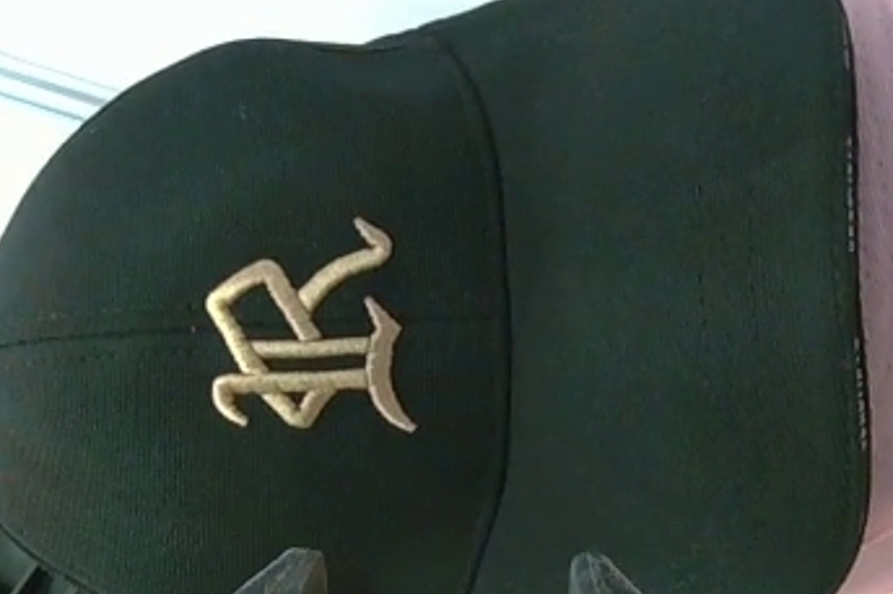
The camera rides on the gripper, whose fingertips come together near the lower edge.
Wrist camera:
**Question:** Can you tell how far the black hat is from the camera? A rough figure will do.
**Answer:** 214 mm

**Question:** If the jaws kept going straight ahead, would they pass within 30 mm of the black hat? Answer yes or no.
**Answer:** Yes

